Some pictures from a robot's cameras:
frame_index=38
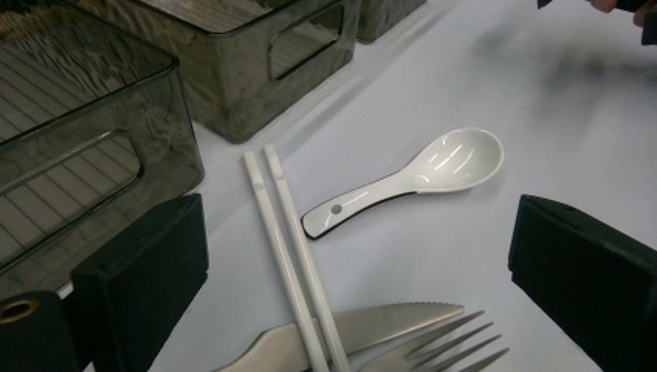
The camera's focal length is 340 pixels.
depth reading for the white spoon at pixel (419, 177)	20.6 cm
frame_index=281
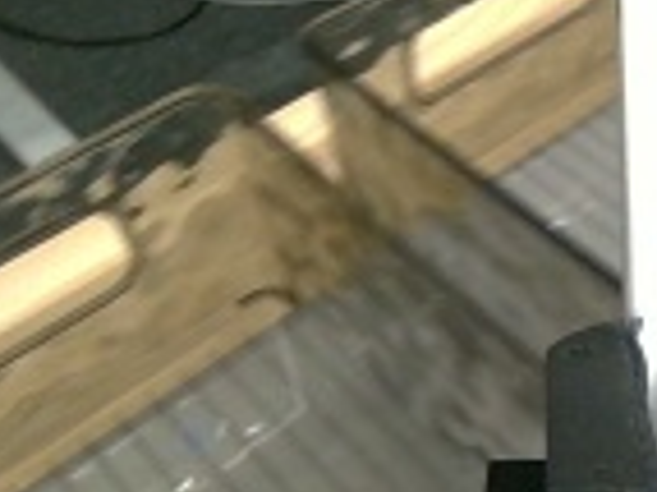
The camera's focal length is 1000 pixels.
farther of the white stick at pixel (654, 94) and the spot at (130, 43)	the spot at (130, 43)
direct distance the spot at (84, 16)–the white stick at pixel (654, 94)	153.8 cm
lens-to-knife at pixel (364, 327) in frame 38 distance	15.8 cm
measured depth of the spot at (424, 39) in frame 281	30.0 cm
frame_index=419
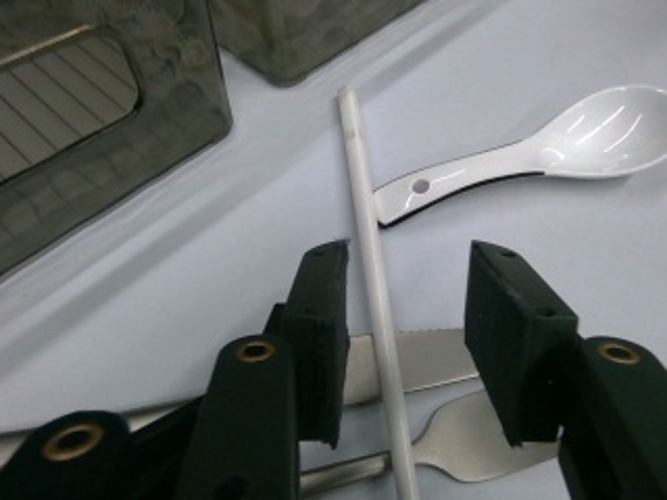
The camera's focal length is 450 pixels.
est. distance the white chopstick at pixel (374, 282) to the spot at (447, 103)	10.2 cm
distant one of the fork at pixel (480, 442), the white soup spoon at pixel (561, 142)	the white soup spoon
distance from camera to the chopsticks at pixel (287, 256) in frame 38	17.9 cm
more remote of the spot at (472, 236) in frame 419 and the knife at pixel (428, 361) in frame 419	the spot at (472, 236) in frame 419
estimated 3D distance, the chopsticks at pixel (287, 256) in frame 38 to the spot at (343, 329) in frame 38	4.7 cm
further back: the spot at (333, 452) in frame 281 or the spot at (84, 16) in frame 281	the spot at (84, 16) in frame 281
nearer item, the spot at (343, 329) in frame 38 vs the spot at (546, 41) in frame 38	the spot at (343, 329) in frame 38
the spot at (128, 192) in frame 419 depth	17.5 cm
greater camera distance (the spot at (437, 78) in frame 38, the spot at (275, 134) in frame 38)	the spot at (437, 78) in frame 38
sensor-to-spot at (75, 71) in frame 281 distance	150.1 cm
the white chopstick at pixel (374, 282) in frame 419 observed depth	15.8 cm
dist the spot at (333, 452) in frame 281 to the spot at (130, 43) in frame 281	132.5 cm
